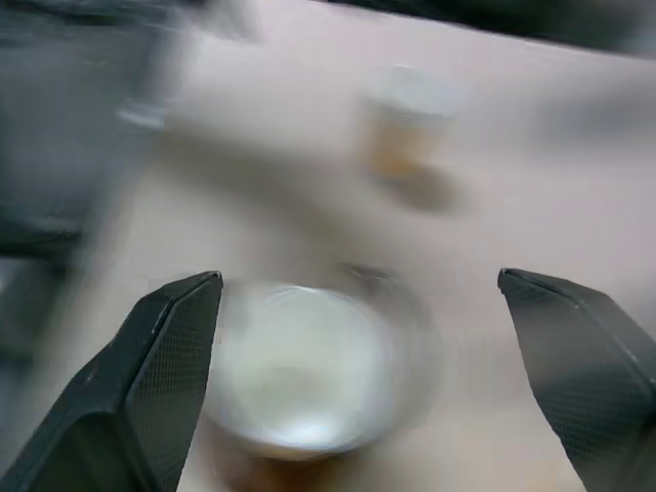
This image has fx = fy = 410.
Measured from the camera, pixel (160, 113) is 387 mm away.
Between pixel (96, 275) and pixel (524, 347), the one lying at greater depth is pixel (96, 275).
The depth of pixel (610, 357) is 65 mm.
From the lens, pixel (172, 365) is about 71 mm away.
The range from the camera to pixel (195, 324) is 83 mm.
